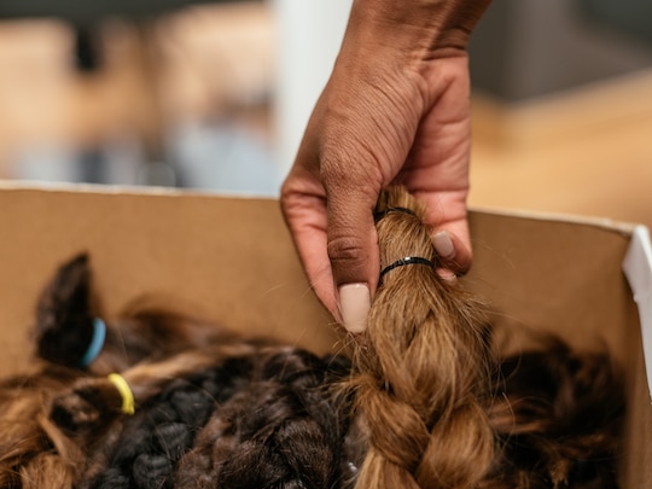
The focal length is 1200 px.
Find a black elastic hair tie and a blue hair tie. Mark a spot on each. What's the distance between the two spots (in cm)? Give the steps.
Black elastic hair tie: at (406, 262), depth ≈ 46.2 cm
Blue hair tie: at (94, 343), depth ≈ 55.2 cm
Offset in the image plane ≈ 14.7 cm
Depth offset = 55.2 − 46.2 = 9.0 cm
Distance = √(offset in the image plane² + depth offset²) = √(14.7² + 9.0²) = 17.2 cm
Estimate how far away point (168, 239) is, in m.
0.556
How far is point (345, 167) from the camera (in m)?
0.487
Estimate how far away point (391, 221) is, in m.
0.479
